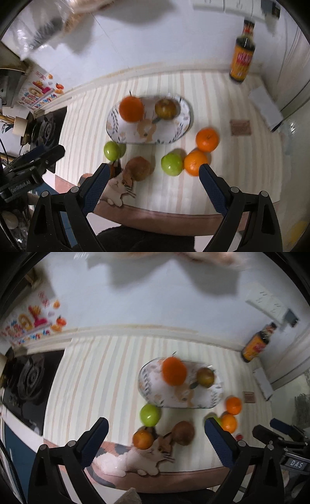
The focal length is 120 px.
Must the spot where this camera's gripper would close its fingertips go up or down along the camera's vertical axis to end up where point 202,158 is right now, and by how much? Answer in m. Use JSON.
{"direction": "down", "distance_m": 0.029}

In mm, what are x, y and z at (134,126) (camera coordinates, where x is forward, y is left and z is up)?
(385, 64, 15)

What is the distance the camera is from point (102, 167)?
0.097m

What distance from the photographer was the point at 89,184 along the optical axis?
7.5cm

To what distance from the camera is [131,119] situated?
346mm

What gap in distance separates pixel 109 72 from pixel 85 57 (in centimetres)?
13.0

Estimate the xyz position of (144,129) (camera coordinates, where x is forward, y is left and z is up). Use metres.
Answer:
(0.371, 0.029, 0.005)

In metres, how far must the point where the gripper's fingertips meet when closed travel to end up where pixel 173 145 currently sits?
0.217

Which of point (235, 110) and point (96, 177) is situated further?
point (235, 110)

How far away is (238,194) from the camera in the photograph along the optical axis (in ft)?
0.197

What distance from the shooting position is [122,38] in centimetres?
28.5

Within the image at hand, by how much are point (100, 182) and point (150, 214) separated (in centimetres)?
28.8

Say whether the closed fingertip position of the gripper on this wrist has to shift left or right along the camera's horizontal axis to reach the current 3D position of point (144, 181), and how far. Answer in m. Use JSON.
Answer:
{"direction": "left", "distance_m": 0.030}

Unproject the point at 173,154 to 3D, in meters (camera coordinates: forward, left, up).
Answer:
(0.292, -0.047, -0.057)

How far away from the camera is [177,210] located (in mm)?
276

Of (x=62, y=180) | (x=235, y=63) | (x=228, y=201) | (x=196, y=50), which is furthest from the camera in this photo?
(x=62, y=180)

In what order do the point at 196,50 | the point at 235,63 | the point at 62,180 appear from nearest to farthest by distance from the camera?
the point at 235,63, the point at 196,50, the point at 62,180

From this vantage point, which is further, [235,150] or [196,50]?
[196,50]

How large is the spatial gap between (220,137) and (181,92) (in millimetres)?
195

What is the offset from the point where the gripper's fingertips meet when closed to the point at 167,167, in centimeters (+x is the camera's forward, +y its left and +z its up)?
(15.1, -3.2, -5.1)

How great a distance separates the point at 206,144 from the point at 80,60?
53.6cm

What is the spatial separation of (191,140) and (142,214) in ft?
0.871

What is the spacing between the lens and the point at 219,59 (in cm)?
32.6

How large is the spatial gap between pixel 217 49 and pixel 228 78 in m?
0.117

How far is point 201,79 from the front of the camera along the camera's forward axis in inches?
14.87

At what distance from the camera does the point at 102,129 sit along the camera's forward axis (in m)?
0.431
